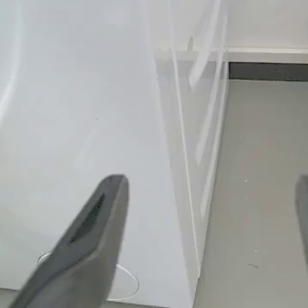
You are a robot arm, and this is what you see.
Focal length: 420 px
I want to know how far the surface at (174,278) is from the surface at (165,57). (in centimetres) Round it.
Around 26 centimeters.
ok so the surface at (253,203) and the surface at (87,250), which one is further away from the camera in this shot
The farther one is the surface at (253,203).
ok so the surface at (13,217) and the surface at (259,76), which one is further away from the camera in this shot
The surface at (259,76).
What is the distance between the camera and the surface at (165,57)? (in centimetres) Round it.
Maybe 28 centimeters.
